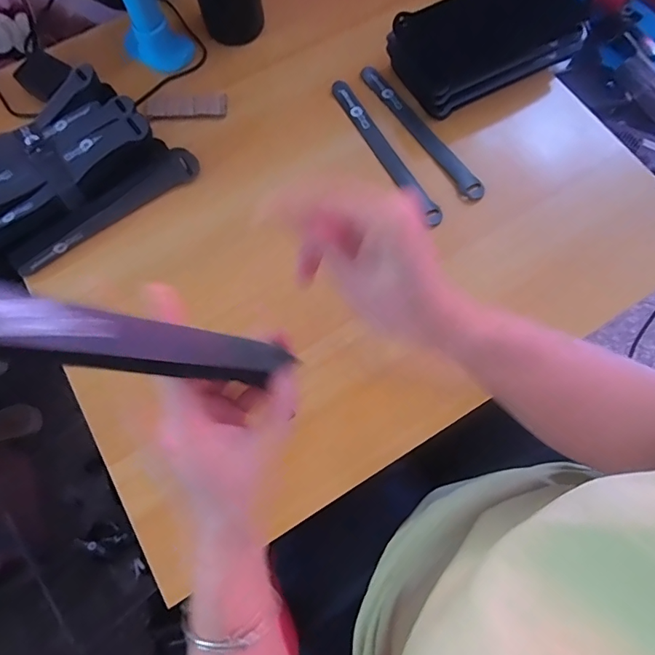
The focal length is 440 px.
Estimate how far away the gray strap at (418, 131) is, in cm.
46.1
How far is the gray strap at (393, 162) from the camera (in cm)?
45.7
